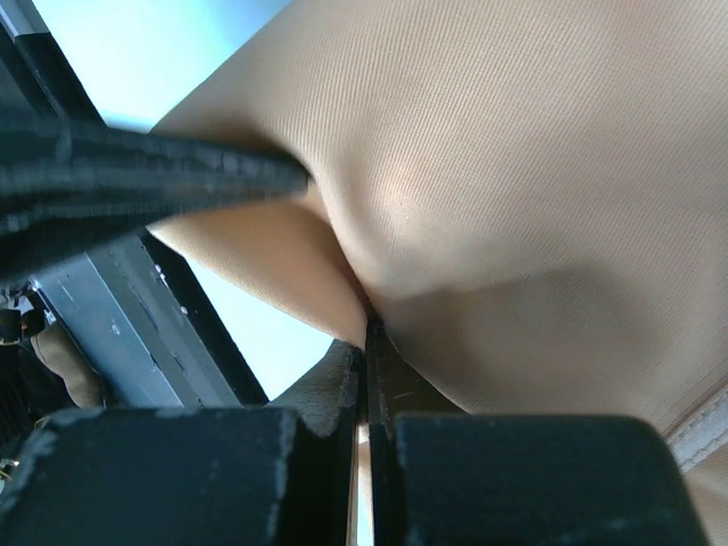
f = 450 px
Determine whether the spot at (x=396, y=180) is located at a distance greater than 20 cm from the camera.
No.
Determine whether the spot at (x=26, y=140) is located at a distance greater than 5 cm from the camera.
Yes.
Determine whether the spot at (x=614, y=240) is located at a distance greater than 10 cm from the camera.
No.
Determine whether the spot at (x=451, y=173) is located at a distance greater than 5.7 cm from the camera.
Yes.
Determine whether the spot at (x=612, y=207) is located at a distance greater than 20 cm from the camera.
No.
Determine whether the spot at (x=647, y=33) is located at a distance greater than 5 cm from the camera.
Yes.
